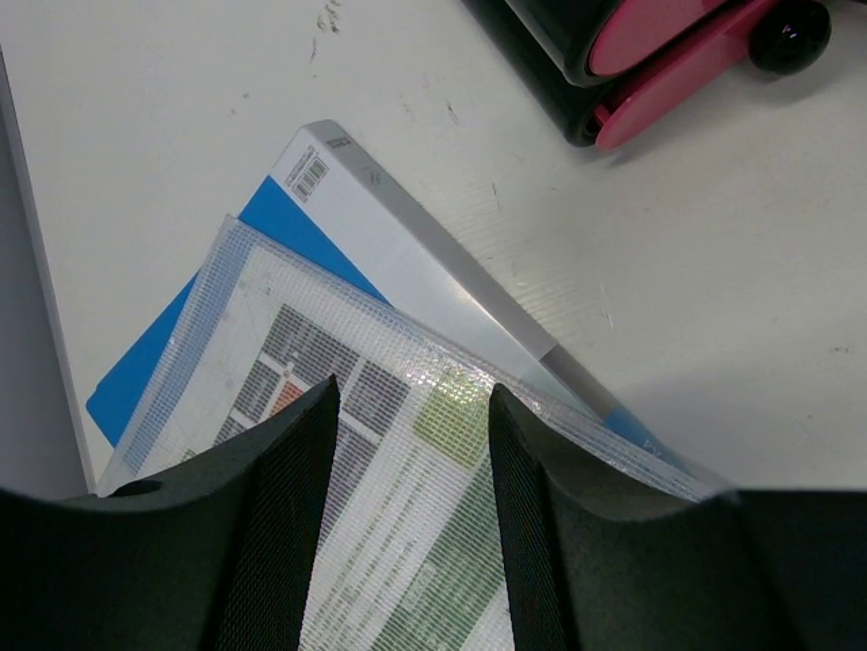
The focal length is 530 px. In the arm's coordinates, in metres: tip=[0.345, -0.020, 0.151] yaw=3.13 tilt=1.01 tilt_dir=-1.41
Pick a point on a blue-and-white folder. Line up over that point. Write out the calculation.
Blue-and-white folder: pixel (393, 258)
Spot straight below the gripper: (489, 390)
Offset right in the picture ≈ -0.049 m
Offset up in the picture ≈ 0.069 m
Picture right, in the arm's axes = (cos(yaw), sin(yaw)) = (cos(3.13), sin(3.13)) = (-1.000, 0.012)
Picture up, in the arm's axes = (-sin(yaw), cos(yaw)) = (-0.012, -1.000)
Move = offset right × picture right + offset up × picture up = -0.049 × (-1.000, 0.012) + 0.069 × (-0.012, -1.000) = (0.048, -0.070) m
New position = tip + move = (0.345, -0.020) + (0.048, -0.070) = (0.393, -0.090) m
Distance to move = √(0.048² + (-0.070)²) = 0.085 m
Lined up to begin with (within 0.02 m)? 0.085 ≥ 0.02, so no
